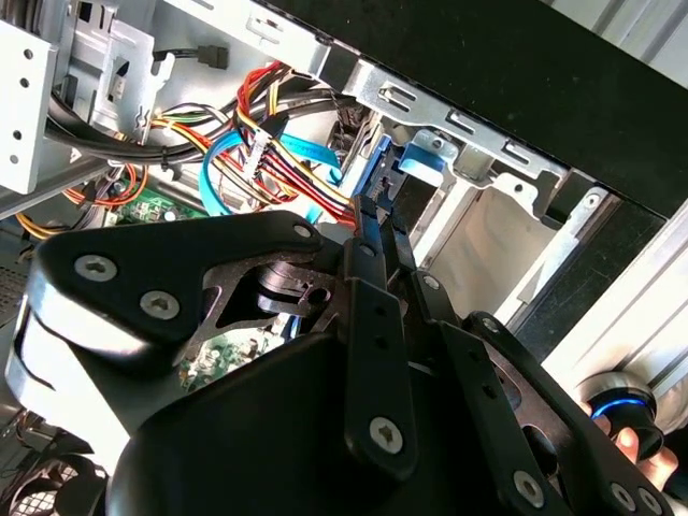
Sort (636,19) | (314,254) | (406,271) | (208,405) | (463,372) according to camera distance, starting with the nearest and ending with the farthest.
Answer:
1. (208,405)
2. (463,372)
3. (314,254)
4. (406,271)
5. (636,19)

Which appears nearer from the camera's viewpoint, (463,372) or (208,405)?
(208,405)

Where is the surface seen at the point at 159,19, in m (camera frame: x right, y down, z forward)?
(-0.122, -0.158, 0.281)

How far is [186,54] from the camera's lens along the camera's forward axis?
287 mm

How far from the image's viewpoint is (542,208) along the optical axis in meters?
0.156

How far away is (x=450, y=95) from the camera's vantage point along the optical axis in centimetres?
13.3

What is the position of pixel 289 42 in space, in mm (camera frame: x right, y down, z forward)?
(-17, -68, 134)

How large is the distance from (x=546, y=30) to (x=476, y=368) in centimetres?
10.2

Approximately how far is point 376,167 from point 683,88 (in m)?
0.101

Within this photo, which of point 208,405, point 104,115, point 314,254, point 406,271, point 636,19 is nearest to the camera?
point 208,405

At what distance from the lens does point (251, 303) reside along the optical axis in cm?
11.0

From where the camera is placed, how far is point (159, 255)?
3.16 inches

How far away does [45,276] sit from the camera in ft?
0.216

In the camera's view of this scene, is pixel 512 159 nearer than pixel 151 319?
No

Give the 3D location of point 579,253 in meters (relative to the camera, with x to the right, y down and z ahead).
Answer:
(0.087, -0.001, 0.156)

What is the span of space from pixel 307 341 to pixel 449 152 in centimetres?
10.0

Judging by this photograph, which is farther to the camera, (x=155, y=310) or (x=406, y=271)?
(x=406, y=271)

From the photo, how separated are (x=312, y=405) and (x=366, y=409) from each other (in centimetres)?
1.1

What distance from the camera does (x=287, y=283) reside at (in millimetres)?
110

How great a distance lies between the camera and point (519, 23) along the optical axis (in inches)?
4.90

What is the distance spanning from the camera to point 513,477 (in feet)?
0.222

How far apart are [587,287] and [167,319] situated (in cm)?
15.2
